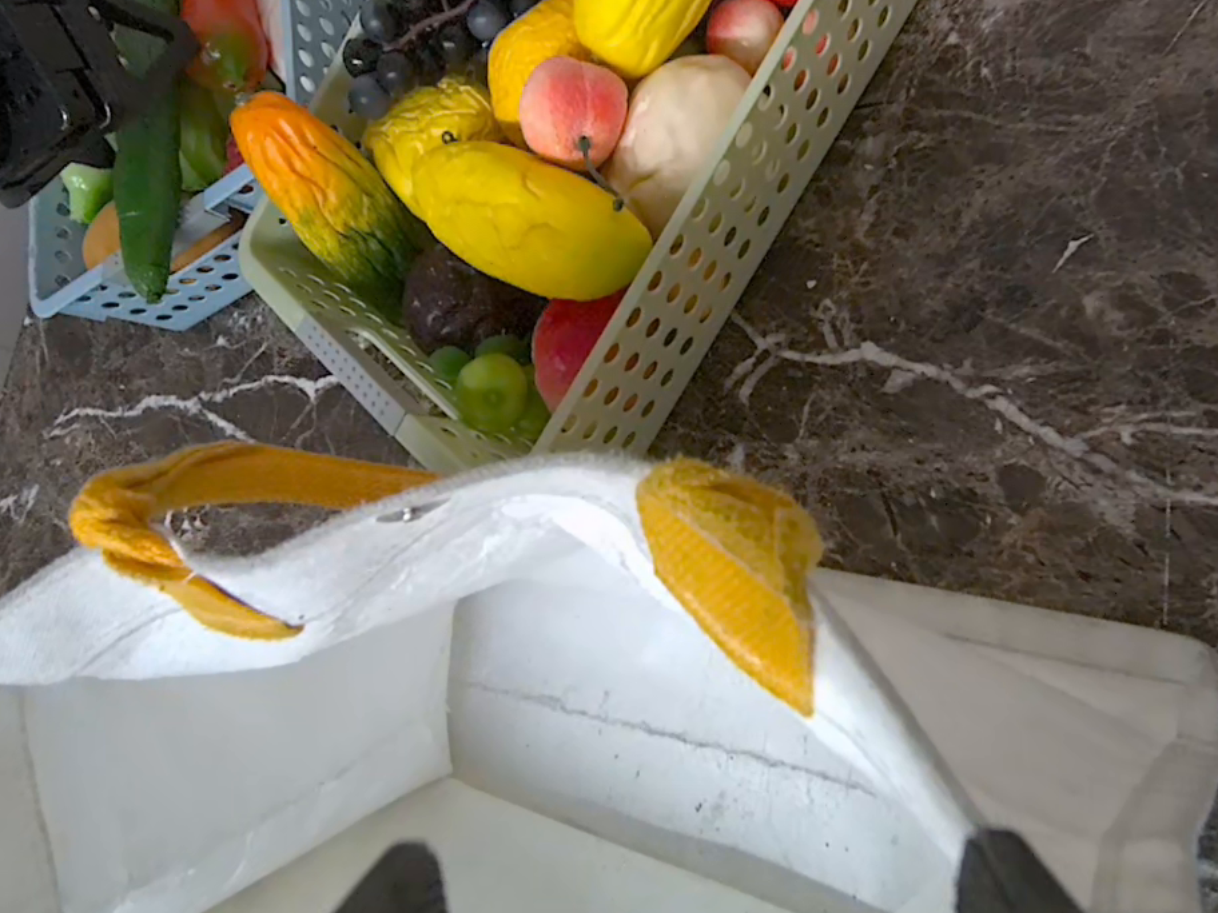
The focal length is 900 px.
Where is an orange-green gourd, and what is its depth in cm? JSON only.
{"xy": [323, 191], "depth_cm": 38.5}
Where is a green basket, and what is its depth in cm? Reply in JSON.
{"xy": [755, 191], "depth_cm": 34.6}
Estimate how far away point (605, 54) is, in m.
0.350
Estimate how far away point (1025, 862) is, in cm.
8.6
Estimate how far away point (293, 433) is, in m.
0.502
